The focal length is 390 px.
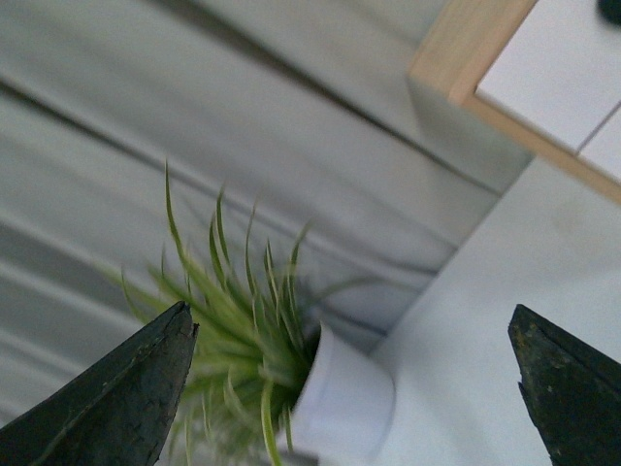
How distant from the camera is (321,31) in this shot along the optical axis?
447 mm

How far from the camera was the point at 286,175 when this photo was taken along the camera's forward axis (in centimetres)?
52.1

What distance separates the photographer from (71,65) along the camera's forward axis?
463 mm

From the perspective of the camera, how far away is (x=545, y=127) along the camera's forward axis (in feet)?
0.801

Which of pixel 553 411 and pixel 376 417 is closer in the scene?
pixel 553 411

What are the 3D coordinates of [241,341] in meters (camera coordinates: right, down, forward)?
(-0.088, 0.130, 0.491)

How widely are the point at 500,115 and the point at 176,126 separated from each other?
38.8 cm

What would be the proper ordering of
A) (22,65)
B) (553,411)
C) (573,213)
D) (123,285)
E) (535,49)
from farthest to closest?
(123,285) > (22,65) > (573,213) > (535,49) > (553,411)

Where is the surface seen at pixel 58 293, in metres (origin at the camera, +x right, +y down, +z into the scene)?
(-0.393, 0.086, 0.600)

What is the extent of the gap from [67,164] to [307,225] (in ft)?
1.093

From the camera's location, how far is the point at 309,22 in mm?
443

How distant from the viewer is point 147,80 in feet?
1.536

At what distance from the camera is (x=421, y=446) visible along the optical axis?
1.449ft

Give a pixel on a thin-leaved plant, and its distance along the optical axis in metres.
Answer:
(254, 340), 0.489 metres

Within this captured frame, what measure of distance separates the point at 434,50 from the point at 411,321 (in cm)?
39.0

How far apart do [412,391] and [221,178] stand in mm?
383

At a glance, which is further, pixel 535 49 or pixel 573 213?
pixel 573 213

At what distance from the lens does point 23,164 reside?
0.516 m
